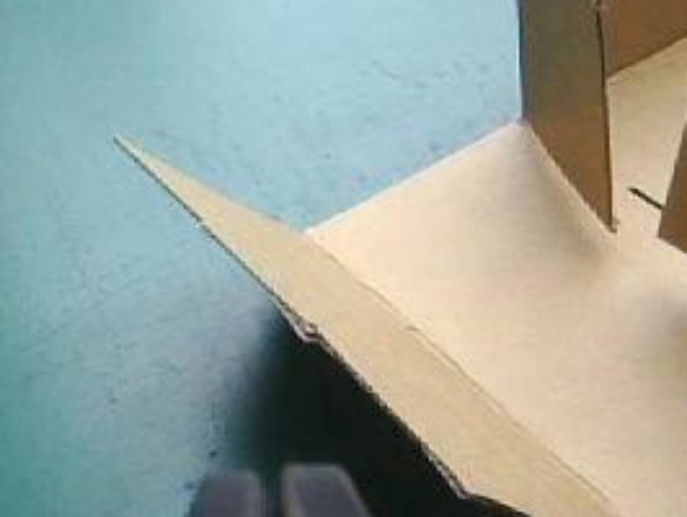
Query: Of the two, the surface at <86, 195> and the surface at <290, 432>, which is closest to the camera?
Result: surface at <290, 432>
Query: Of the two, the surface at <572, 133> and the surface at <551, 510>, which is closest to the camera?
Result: surface at <551, 510>
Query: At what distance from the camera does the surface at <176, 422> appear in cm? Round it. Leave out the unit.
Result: 41
